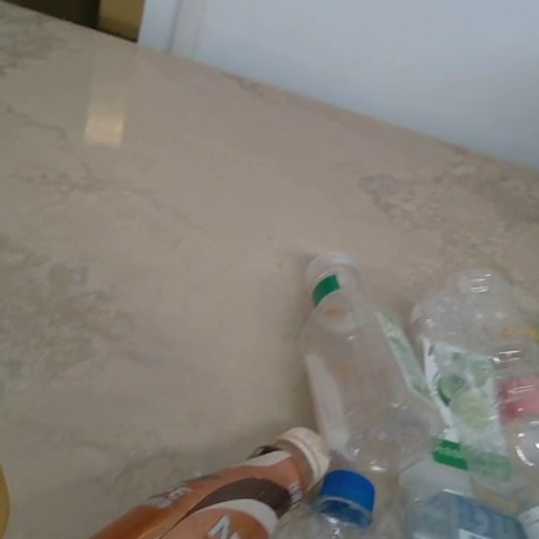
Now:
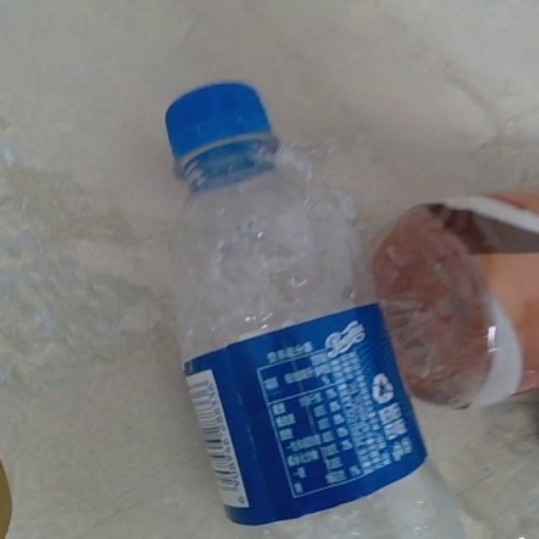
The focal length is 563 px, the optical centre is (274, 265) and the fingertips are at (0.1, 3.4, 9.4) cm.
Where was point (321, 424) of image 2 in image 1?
out of view
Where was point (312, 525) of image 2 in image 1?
out of view
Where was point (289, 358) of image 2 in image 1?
out of view
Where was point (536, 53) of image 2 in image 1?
[138, 395]
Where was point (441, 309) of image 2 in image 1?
out of view
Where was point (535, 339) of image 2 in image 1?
out of view
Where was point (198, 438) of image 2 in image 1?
out of view
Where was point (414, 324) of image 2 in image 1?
out of view
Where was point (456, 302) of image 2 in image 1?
out of view
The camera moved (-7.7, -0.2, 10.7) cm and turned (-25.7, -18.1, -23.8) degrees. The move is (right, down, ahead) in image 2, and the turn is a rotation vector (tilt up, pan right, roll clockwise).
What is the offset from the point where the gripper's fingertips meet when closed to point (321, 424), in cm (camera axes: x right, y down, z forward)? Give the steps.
Match in image 1: out of view, so can't triangulate
Depth by eye ≈ 12.6 cm
Right of the camera = (x - centre x) × depth / focal length = (321 - 274) × 12.6 / 563 = 1.1 cm
Down from the camera = (y - centre y) × depth / focal length = (424 - 265) × 12.6 / 563 = 3.6 cm
Offset = (right, down, depth) - fingertips = (1.1, 3.6, 12.6) - (0.1, 3.4, 9.4) = (1.0, 0.2, 3.2) cm
Between the fingers? no
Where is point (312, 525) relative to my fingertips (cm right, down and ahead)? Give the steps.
Match in image 1: out of view, so can't triangulate
Depth by eye ≈ 12.4 cm
Right of the camera = (x - centre x) × depth / focal length = (312 - 274) × 12.4 / 563 = 0.8 cm
Down from the camera = (y - centre y) × depth / focal length = (525 - 265) × 12.4 / 563 = 5.7 cm
Offset = (right, down, depth) - fingertips = (0.8, 5.7, 12.4) - (0.1, 3.4, 9.4) = (0.7, 2.3, 3.0) cm
Between the fingers? no
